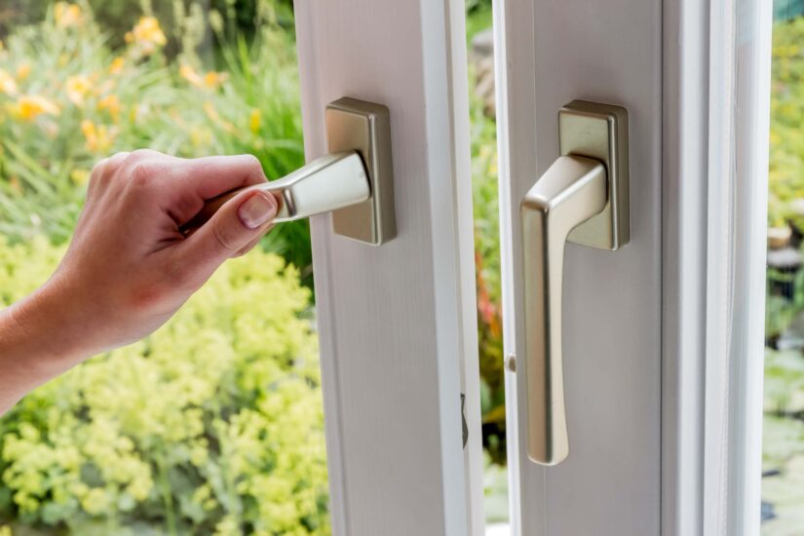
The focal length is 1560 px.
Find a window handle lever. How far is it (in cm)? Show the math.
Position in the image: (546, 235)
Edges: (531, 457), (595, 103)
Size in the image = √((595 − 531)² + (457 − 103)²) = 360 px
Physical size ≈ 16.0 cm
Distance = focal length × physical size ÷ size in the image = 1560 × 16.0 ÷ 360 = 69.3 cm
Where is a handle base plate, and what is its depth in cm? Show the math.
Position in the image: (613, 153)
Edges: (592, 102), (611, 248)
Size in the image = √((611 − 592)² + (248 − 102)²) = 147 px
Physical size ≈ 6.6 cm
Distance = focal length × physical size ÷ size in the image = 1560 × 6.6 ÷ 147 = 70.0 cm
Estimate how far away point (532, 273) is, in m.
0.693
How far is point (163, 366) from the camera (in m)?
0.943
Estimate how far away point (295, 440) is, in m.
0.913
